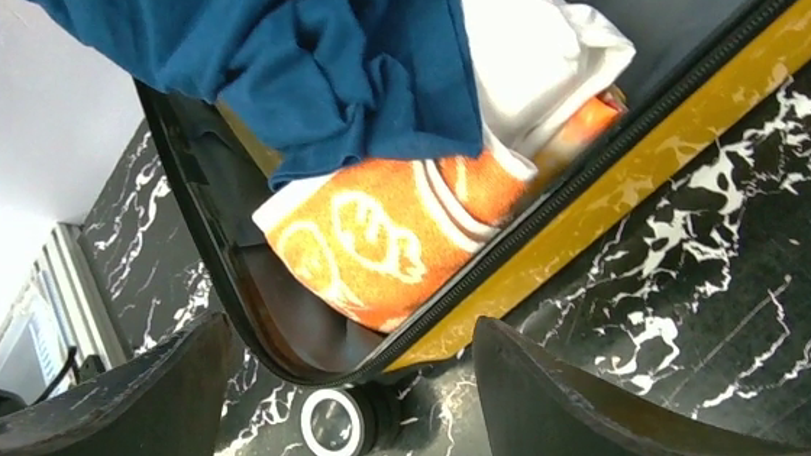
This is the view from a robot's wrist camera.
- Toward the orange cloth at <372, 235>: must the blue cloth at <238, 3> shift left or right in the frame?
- Right.
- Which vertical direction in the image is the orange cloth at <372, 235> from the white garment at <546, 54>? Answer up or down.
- Down.
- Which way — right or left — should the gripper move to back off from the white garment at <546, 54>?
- Left.
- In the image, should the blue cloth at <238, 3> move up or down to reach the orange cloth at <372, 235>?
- Down.
